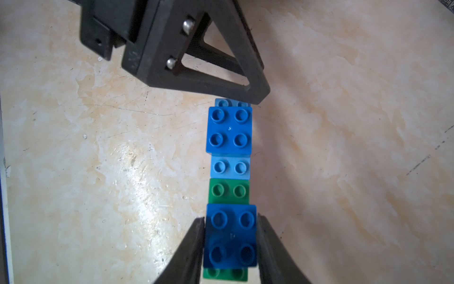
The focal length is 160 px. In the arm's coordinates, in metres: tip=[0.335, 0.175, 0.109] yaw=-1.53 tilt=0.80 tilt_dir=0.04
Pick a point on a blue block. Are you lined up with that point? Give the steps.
Blue block: at (230, 226)
Spot straight below the gripper: (229, 230)
Error right in the image ≈ 0.001 m
Error up in the image ≈ 0.002 m
Image right, in the arm's axes = (cos(yaw), sin(yaw)) = (cos(-1.53), sin(-1.53)) = (0.041, -0.999)
Image up, in the arm's axes = (-sin(yaw), cos(yaw)) = (0.999, 0.041)
Move = error right · image right + error up · image up = 0.001 · (0.041, -0.999) + 0.002 · (0.999, 0.041) = (0.002, -0.001) m
Target = tip + move = (0.335, 0.175) + (0.002, -0.001) = (0.337, 0.174) m
Distance to move = √(0.002² + (-0.001)²) = 0.002 m
Lined up (within 0.02 m)? 0.002 < 0.02, so yes
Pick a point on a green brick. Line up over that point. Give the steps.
Green brick: at (229, 191)
Spot straight below the gripper: (229, 230)
Error right in the image ≈ 0.000 m
Error up in the image ≈ 0.020 m
Image right, in the arm's axes = (cos(yaw), sin(yaw)) = (cos(-1.53), sin(-1.53)) = (0.041, -0.999)
Image up, in the arm's axes = (-sin(yaw), cos(yaw)) = (0.999, 0.041)
Move = error right · image right + error up · image up = 0.000 · (0.041, -0.999) + 0.020 · (0.999, 0.041) = (0.020, 0.001) m
Target = tip + move = (0.335, 0.175) + (0.020, 0.001) = (0.355, 0.176) m
Distance to move = √(0.020² + 0.001²) = 0.02002 m
Lined up already (within 0.02 m)? 0.02002 ≥ 0.02, so no
